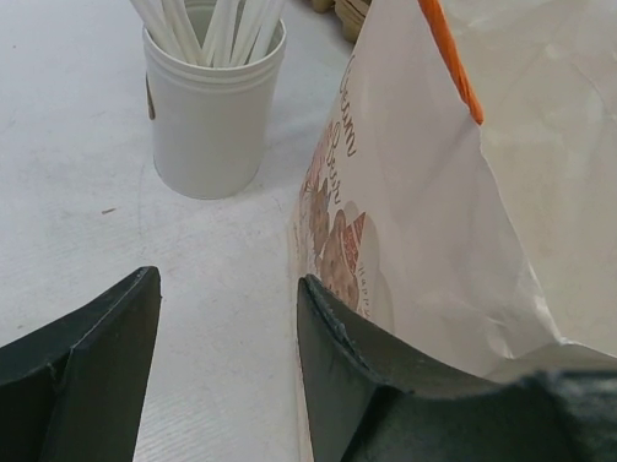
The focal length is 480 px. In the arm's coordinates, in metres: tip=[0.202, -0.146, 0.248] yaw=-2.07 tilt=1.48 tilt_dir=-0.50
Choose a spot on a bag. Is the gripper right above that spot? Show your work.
Bag: at (466, 172)
Where the gripper would land: (203, 433)
Gap right in the picture: about 0.072 m
Gap up in the picture: about 0.029 m
Picture right, in the arm's axes = (cos(yaw), sin(yaw)) = (cos(-2.07), sin(-2.07)) = (-0.479, -0.878)
Picture up, in the arm's axes = (-sin(yaw), cos(yaw)) = (0.878, -0.479)
Move = gap right * picture right + gap up * picture up = 0.072 * (-0.479, -0.878) + 0.029 * (0.878, -0.479) = (-0.009, -0.077) m
New position = tip + move = (0.202, -0.146) + (-0.009, -0.077) = (0.193, -0.223) m
Length of the move = sqrt((-0.009)^2 + (-0.077)^2) = 0.078 m
Lined up (within 0.02 m)? 0.078 >= 0.02, so no
